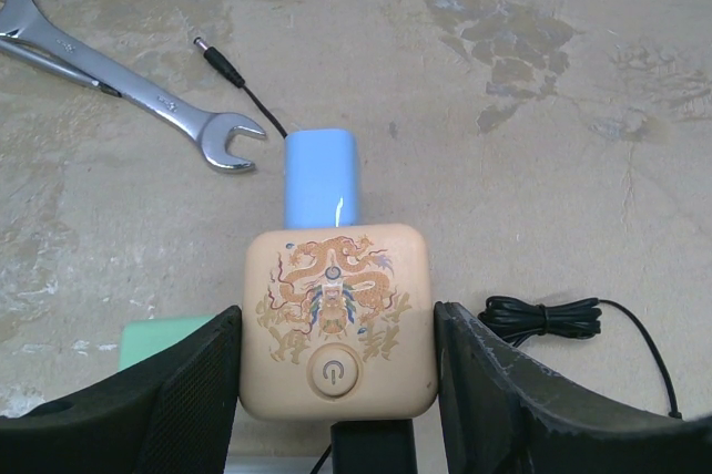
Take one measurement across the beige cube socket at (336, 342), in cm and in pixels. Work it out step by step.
Real span ≈ 5.3 cm
Endpoints: (334, 228), (339, 420)
Span in the image = √((339 - 334)² + (420 - 228)²) = 192 px
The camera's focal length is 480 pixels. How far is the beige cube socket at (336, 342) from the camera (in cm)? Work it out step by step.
Distance from the camera = focal length × real span / span in the image = 480 × 5.3 / 192 = 13.2 cm
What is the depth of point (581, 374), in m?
0.241
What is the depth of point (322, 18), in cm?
28.8
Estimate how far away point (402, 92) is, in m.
0.280
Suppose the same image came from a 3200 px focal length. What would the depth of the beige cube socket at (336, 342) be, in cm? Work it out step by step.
Distance from the camera = focal length × real span / span in the image = 3200 × 5.3 / 192 = 88.3 cm
